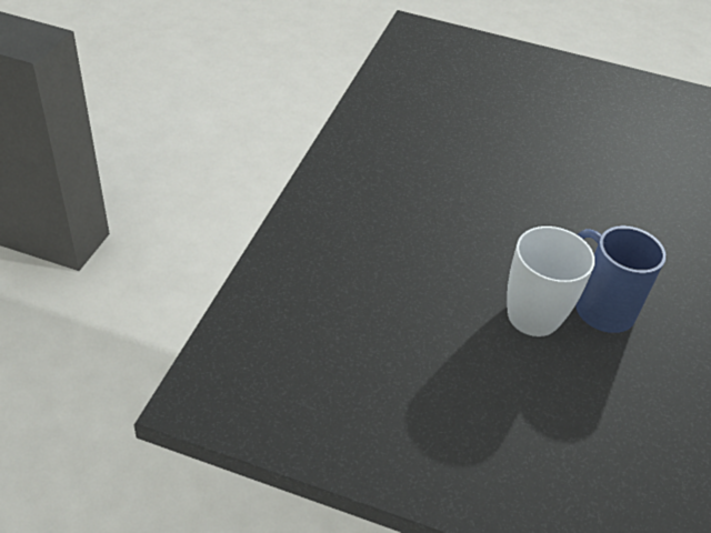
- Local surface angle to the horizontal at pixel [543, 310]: 85 degrees
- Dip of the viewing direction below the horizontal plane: 46 degrees
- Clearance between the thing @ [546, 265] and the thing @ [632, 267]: 0.6 inches
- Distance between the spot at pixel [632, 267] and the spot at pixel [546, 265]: 4.3 inches
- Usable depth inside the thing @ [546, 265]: 4.2 inches
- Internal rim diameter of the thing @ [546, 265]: 3.4 inches
